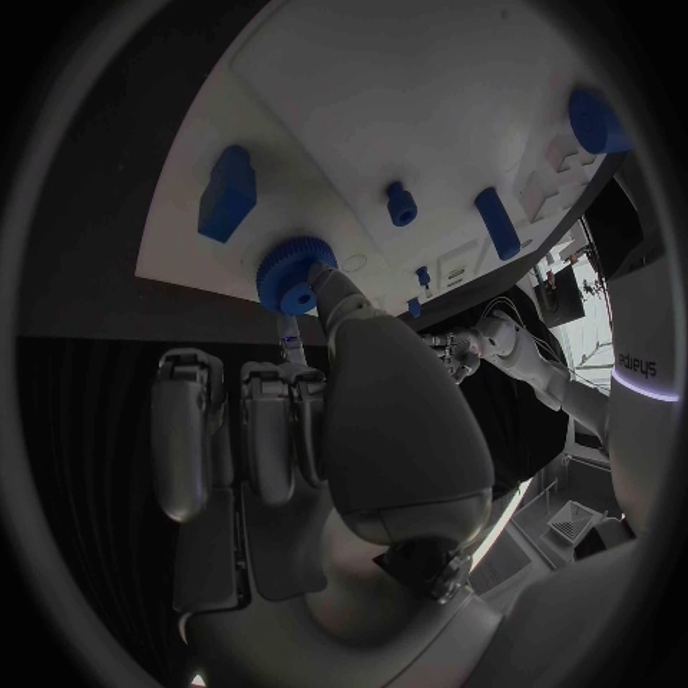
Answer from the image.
<question>Depth of the blue block at [228, 191] from the viewer (centimeters)? Roughly is fine. Format: JSON</question>
<answer>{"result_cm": 5}</answer>
<question>Estimate depth: the surface at [389, 307]. [centimeters] Roughly is fine. Format: JSON</question>
<answer>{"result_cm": 31}</answer>
<question>the depth at the small peg at [402, 205] (centimeters)? Roughly is fine. Format: JSON</question>
<answer>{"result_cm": 8}</answer>
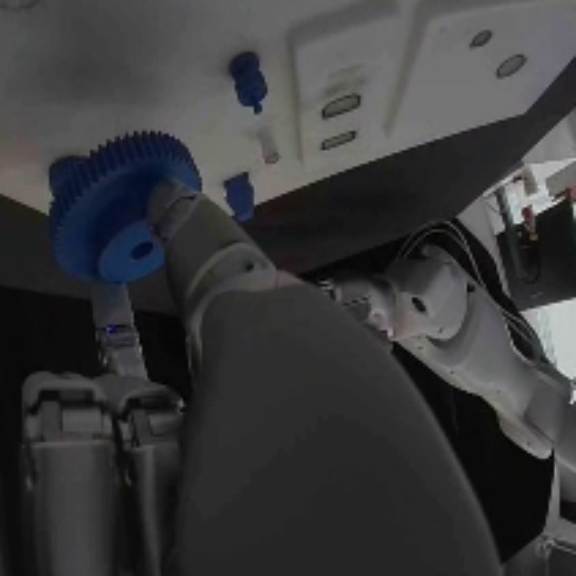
<question>Depth of the surface at [105, 102] from the viewer (centimeters)? Roughly is fine. Format: JSON</question>
<answer>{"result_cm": 14}</answer>
<question>Estimate depth: the surface at [470, 83]. [centimeters] Roughly is fine. Format: JSON</question>
<answer>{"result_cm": 22}</answer>
<question>the depth at the surface at [181, 25] (centimeters)? Roughly is fine. Format: JSON</question>
<answer>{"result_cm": 13}</answer>
